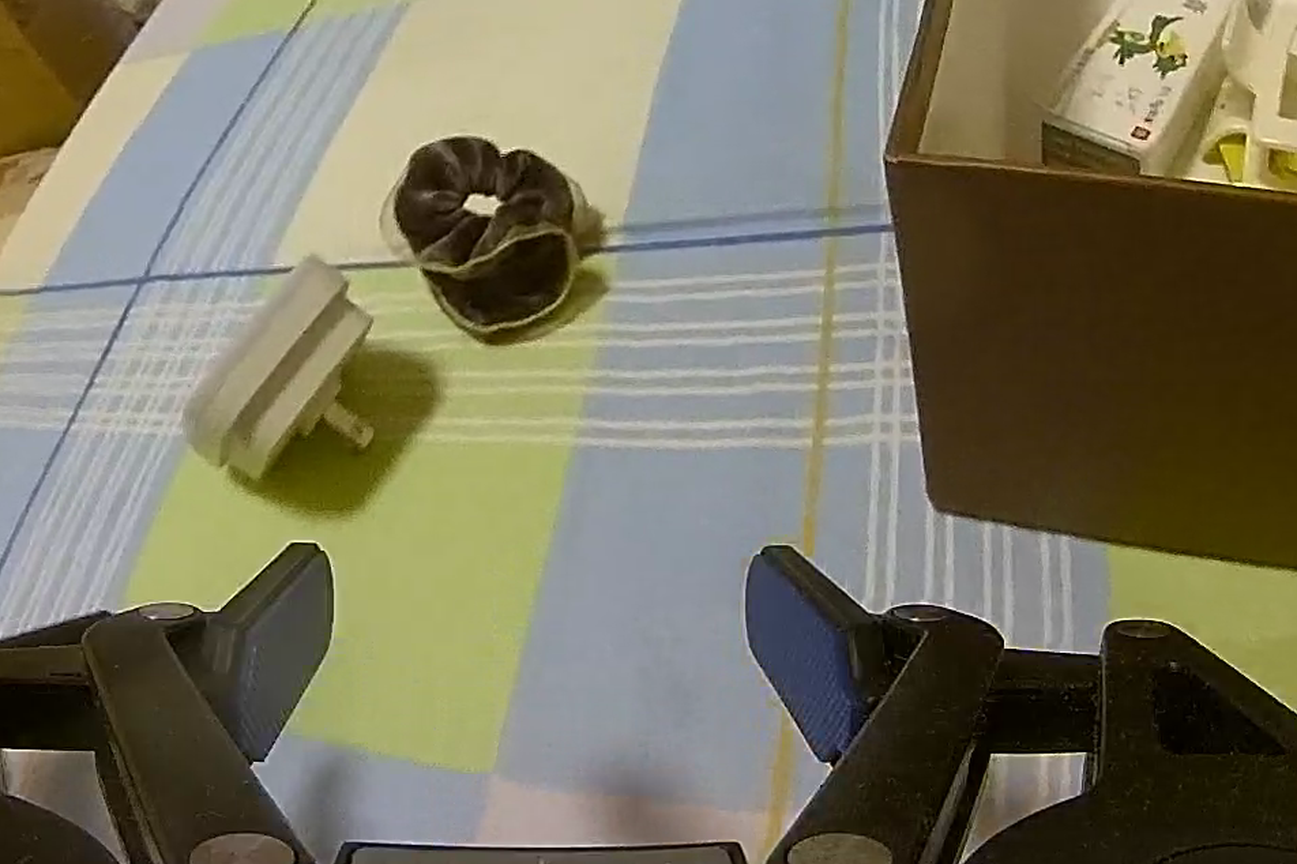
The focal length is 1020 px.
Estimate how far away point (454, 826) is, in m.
0.231
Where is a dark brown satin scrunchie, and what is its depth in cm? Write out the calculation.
Location: (500, 273)
Opposite edges: (428, 145), (557, 307)
Span in the image = sqrt((557 - 428)**2 + (307 - 145)**2) = 207 px
True span ~ 6.8 cm
Depth = focal length * true span / span in the image = 1020 * 6.8 / 207 = 33.5 cm
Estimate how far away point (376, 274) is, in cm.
37.3
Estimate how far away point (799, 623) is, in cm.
11.0
